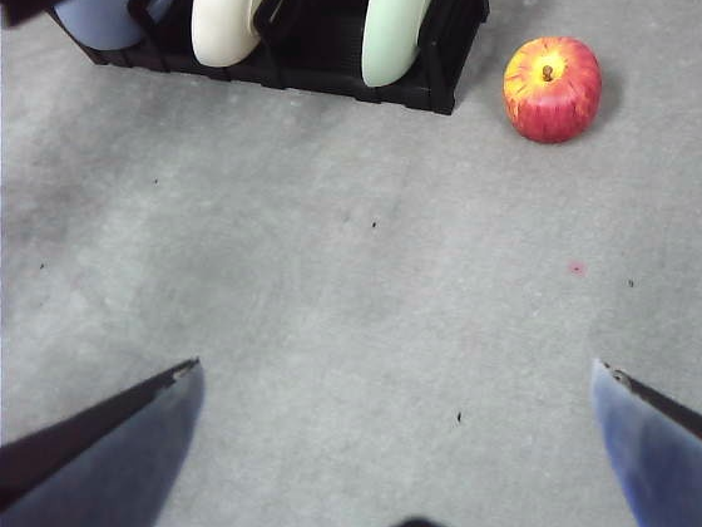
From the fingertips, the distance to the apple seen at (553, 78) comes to 325 mm.
